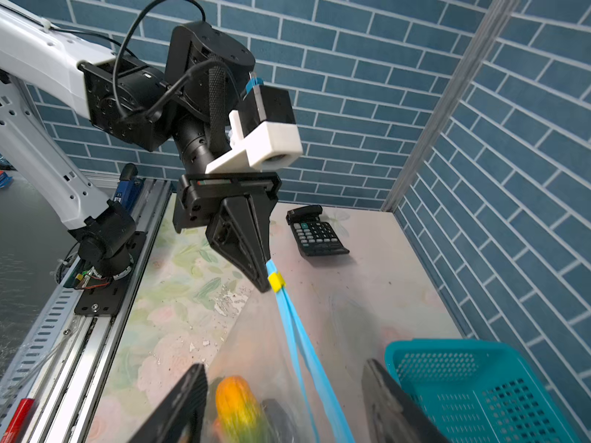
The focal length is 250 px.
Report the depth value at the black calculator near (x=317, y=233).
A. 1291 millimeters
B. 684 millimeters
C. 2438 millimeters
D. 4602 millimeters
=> B
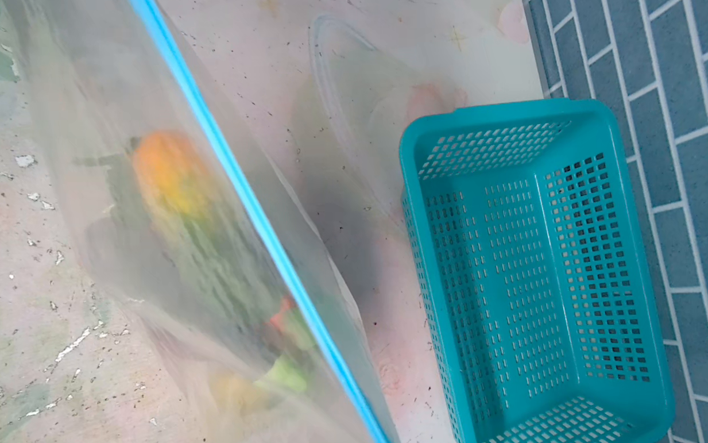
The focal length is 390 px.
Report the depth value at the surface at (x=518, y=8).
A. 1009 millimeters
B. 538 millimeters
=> B
